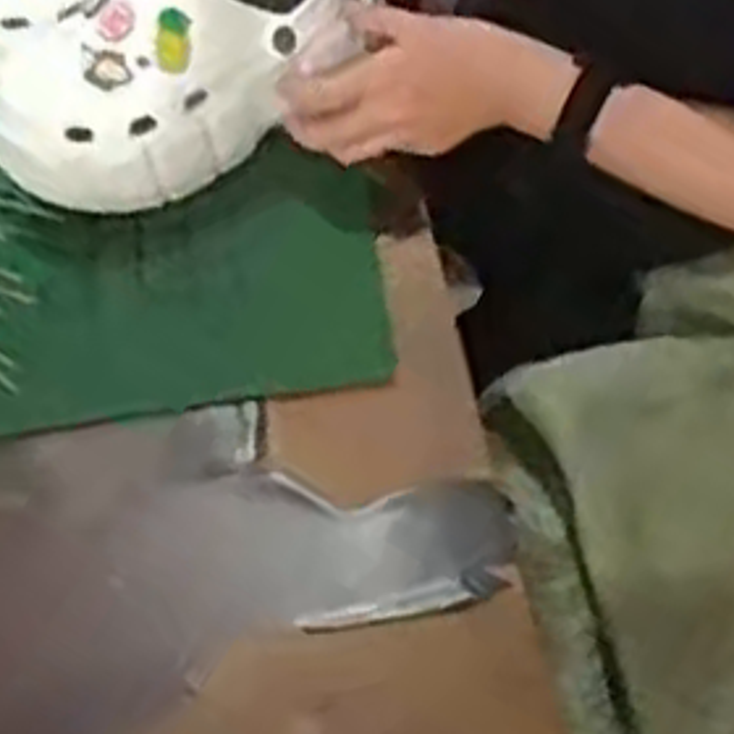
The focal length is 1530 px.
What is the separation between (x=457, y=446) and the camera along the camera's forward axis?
0.850 metres

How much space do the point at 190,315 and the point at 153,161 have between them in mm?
103

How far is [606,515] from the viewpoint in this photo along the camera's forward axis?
801 mm

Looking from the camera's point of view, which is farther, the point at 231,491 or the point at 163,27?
the point at 163,27

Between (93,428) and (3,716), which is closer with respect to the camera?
(3,716)

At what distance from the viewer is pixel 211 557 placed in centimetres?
81.0

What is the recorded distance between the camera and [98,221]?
959 mm

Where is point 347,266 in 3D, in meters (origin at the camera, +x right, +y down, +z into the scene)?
(-0.011, -0.061, 0.944)

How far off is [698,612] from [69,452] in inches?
13.90

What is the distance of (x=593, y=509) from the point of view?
0.802 metres

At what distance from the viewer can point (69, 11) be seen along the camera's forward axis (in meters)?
0.974

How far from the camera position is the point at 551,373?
0.849 metres

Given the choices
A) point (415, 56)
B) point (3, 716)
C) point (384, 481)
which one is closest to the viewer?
point (3, 716)

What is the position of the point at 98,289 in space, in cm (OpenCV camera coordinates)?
(-15.7, -4.4, 92.6)

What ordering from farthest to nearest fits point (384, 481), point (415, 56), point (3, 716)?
1. point (415, 56)
2. point (384, 481)
3. point (3, 716)

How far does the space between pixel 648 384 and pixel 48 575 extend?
1.112 feet

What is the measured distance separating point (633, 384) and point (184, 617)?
0.901ft

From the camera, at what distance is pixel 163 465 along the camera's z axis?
0.844m

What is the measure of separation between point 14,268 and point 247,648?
299 mm

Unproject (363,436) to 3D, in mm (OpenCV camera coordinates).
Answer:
(-2, 39, 847)

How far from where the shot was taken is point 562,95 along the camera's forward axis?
934mm

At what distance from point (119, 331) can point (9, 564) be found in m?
0.159

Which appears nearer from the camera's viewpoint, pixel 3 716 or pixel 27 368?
pixel 3 716
